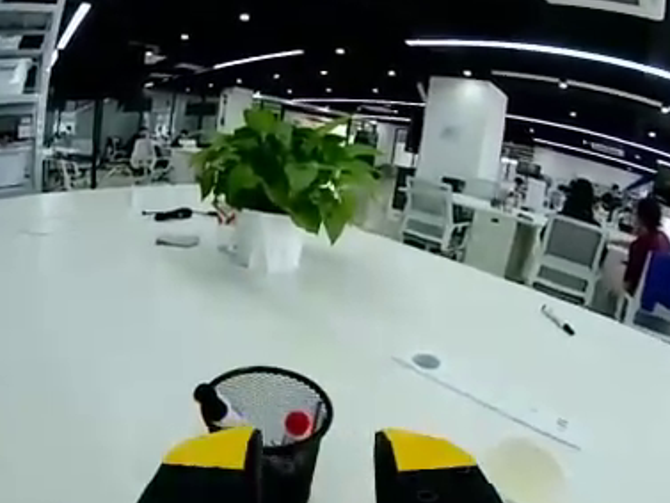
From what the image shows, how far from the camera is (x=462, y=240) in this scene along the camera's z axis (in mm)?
3186

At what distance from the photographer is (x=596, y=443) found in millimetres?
336

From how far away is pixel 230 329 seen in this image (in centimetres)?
50.8

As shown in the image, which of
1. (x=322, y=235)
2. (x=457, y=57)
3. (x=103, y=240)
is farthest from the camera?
(x=457, y=57)

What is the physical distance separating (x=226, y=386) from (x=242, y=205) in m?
0.493

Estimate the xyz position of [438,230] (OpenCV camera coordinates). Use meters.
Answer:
(0.909, -0.190, 3.214)

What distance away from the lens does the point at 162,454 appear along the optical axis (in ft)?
0.878

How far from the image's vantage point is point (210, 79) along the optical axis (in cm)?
544.8

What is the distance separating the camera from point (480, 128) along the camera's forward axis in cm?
474.1

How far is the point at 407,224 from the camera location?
3444 mm

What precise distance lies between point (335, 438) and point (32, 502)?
0.287 metres

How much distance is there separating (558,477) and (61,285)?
73.0cm

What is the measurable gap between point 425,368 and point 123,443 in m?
0.382

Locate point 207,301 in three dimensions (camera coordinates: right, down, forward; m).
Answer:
(-0.207, 0.081, 0.582)

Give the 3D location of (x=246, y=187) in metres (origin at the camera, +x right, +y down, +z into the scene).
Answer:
(-0.155, -0.114, 0.642)

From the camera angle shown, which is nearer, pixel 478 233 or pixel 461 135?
pixel 478 233

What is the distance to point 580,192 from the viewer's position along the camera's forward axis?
7.506 feet

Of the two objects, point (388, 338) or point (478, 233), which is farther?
point (478, 233)

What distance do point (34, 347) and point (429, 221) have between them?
3.184m

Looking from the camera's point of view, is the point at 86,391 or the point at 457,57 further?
the point at 457,57

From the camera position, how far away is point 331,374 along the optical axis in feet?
1.457

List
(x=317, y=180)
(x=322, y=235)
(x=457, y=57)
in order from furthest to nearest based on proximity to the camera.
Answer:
(x=457, y=57), (x=322, y=235), (x=317, y=180)

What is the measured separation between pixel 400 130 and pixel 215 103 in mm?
2984
